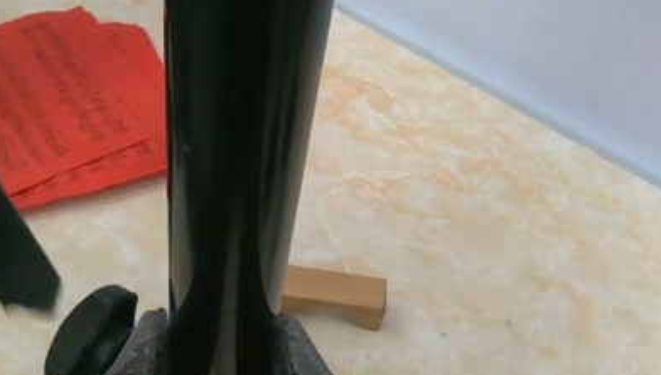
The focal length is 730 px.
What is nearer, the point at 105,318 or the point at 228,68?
the point at 228,68

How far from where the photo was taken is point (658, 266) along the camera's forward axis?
21.63 inches

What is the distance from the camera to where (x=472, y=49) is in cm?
69.0

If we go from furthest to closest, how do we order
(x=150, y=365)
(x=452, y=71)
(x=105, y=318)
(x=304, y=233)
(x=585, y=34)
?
(x=452, y=71) > (x=585, y=34) > (x=304, y=233) > (x=105, y=318) > (x=150, y=365)

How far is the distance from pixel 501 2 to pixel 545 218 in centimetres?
20.2

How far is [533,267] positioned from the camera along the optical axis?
53.0cm

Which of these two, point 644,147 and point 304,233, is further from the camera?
point 644,147

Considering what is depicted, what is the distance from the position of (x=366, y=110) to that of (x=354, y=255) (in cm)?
15.9

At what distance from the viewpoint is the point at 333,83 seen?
645 millimetres

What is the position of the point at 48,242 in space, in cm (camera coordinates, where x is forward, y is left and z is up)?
(47.7, 19.2, -3.7)

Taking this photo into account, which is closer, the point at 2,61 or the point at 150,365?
the point at 150,365

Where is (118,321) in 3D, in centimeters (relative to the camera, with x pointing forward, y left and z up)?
(16.0, 4.8, -3.0)

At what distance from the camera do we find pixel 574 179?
0.603 m

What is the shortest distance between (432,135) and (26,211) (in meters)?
0.325

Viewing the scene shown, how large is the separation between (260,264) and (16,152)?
473 millimetres

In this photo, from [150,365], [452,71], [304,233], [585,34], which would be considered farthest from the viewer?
[452,71]

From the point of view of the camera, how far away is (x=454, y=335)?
478mm

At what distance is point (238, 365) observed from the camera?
0.392 feet

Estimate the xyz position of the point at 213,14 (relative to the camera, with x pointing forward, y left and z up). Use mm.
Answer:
(81, 13, 19)

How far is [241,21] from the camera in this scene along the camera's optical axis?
81 mm

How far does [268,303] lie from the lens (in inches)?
4.53

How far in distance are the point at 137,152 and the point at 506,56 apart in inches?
13.45

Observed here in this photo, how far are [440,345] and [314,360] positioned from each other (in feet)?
1.211
